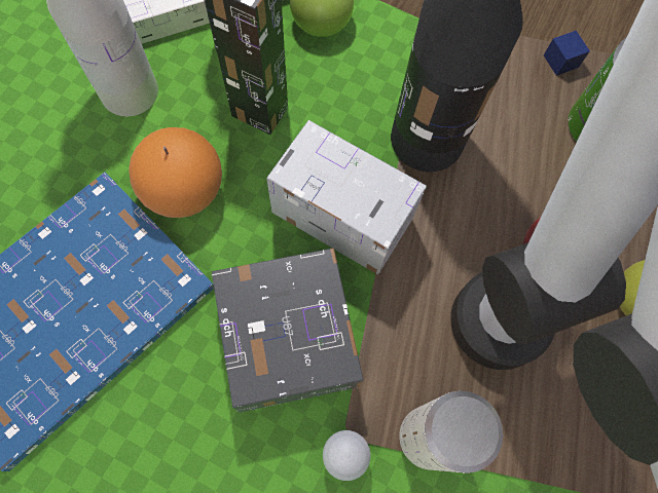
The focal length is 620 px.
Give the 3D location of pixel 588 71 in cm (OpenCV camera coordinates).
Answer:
(28.1, -19.0, 66.7)

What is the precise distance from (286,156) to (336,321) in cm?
14.9

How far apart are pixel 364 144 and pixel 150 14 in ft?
0.84

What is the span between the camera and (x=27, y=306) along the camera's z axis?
21.76 inches

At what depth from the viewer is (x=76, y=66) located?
653 millimetres

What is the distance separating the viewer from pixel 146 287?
56.2 centimetres

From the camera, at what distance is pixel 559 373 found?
0.56 metres

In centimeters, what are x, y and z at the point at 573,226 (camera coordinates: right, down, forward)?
(13.7, -1.1, 34.5)

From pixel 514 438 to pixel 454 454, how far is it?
0.520 ft

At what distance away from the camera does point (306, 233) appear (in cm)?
59.9

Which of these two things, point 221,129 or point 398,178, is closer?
point 398,178

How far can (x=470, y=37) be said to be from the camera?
43.5cm

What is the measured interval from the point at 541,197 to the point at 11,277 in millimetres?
510

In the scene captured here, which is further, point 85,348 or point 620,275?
point 85,348

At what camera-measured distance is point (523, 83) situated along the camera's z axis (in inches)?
25.97

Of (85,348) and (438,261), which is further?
(438,261)

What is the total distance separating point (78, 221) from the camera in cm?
58.1
